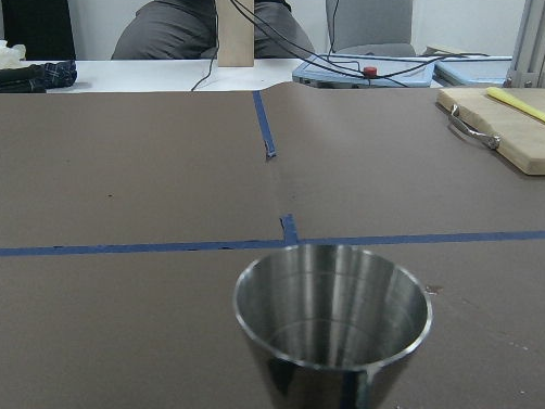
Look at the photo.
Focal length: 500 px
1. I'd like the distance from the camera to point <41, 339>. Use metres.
0.27 m, roughly.
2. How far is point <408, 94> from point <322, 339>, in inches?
Estimated: 24 in.
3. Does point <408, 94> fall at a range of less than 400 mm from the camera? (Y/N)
N
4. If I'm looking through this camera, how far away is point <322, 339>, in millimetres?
151 mm from the camera.
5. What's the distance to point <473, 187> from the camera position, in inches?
Estimated at 18 in.
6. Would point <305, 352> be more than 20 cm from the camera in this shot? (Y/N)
N
